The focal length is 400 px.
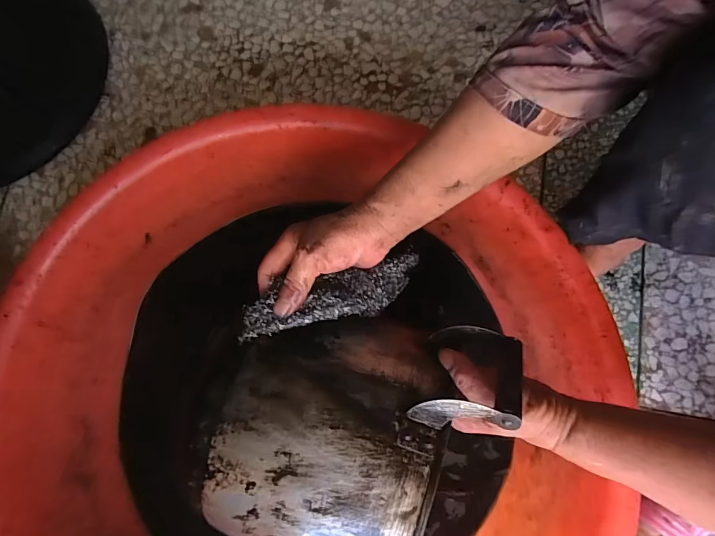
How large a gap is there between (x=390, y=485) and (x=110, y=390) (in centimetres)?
41.0

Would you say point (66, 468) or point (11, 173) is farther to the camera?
point (11, 173)

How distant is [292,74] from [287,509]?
638 mm

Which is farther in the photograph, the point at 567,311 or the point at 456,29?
the point at 456,29

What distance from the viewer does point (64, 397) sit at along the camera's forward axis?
1.534ft

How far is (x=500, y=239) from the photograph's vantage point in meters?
0.45

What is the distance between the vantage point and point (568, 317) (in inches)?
16.33

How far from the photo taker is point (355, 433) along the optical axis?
1.008ft

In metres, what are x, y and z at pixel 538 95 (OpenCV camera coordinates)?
(0.130, -0.123, 0.285)

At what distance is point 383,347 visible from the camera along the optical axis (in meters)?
0.36

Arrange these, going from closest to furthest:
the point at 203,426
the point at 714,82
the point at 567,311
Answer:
the point at 714,82, the point at 203,426, the point at 567,311

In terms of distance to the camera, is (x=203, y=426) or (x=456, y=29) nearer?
(x=203, y=426)

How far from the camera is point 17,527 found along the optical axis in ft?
1.32

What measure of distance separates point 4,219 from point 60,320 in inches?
13.63

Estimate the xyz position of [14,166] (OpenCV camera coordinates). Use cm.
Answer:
(-52.6, -15.5, 60.6)

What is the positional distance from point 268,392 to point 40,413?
12.28 inches

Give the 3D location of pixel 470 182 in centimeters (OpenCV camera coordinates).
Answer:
(9.2, -6.9, 32.3)

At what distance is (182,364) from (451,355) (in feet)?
1.33

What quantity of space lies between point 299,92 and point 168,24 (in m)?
0.27

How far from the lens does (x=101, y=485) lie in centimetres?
47.5

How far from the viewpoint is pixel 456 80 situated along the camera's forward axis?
66.7cm

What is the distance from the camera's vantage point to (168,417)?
529 mm

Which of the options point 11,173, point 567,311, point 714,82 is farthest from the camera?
point 11,173
